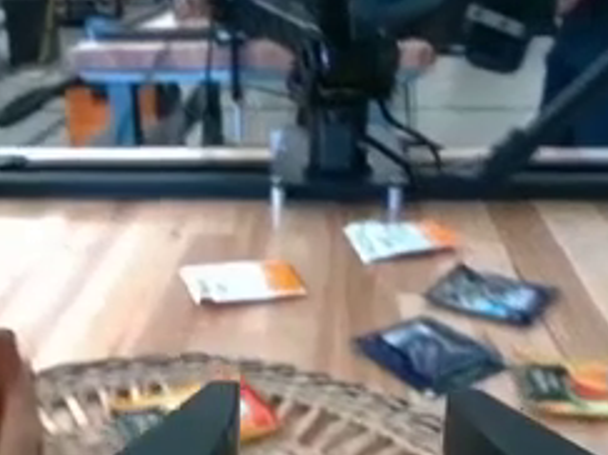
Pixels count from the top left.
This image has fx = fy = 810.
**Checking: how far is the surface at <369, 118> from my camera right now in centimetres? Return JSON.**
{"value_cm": 76.0}

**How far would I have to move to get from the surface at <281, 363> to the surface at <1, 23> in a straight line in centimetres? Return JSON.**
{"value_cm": 514.0}

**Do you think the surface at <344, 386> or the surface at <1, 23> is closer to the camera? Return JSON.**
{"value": "surface at <344, 386>"}

